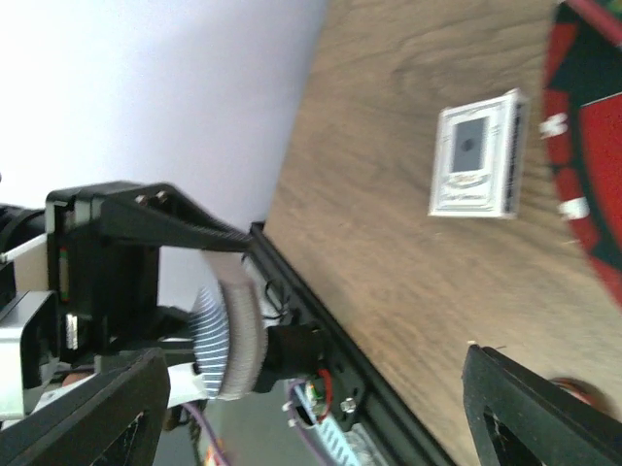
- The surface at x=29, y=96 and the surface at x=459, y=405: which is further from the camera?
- the surface at x=29, y=96
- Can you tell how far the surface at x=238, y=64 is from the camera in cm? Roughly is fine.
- 58 cm
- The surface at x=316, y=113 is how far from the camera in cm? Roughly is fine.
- 54 cm
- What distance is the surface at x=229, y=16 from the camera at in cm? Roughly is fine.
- 55 cm
